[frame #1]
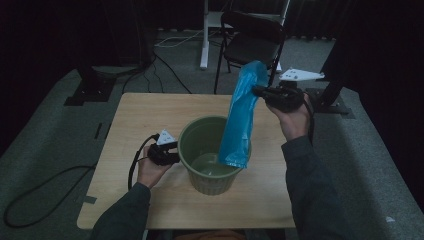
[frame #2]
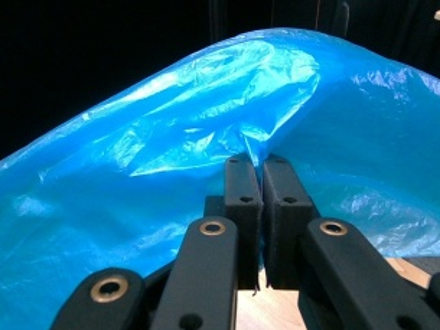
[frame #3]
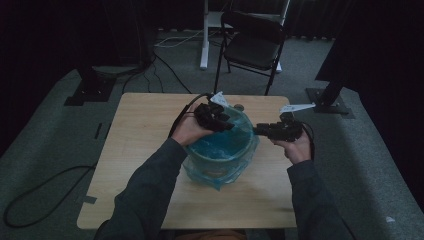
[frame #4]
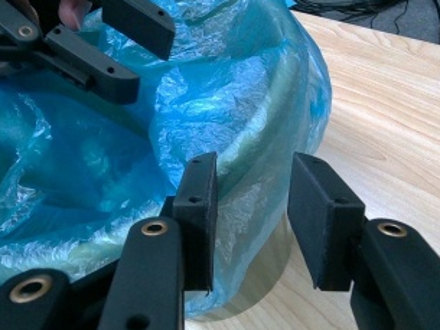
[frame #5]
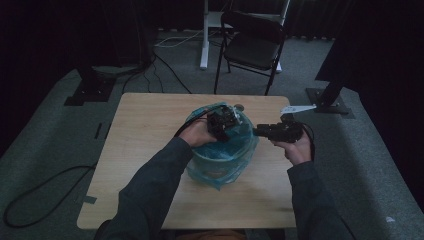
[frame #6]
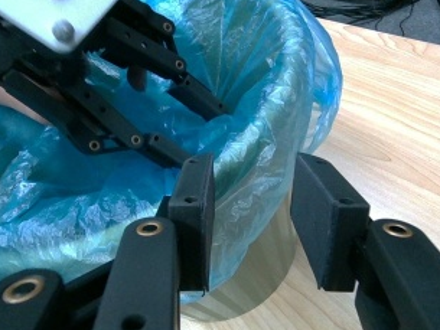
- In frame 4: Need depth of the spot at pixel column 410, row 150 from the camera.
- 1.0 feet
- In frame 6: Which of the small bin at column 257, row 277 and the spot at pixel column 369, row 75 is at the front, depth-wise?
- the small bin at column 257, row 277
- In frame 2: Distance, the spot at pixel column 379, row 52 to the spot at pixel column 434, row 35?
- 1.0 feet
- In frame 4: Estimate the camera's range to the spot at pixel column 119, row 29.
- 0.5 feet
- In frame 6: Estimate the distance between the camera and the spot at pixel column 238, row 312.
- 0.9 feet
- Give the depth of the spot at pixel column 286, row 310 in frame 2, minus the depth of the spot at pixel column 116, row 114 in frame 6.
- 0.8 feet
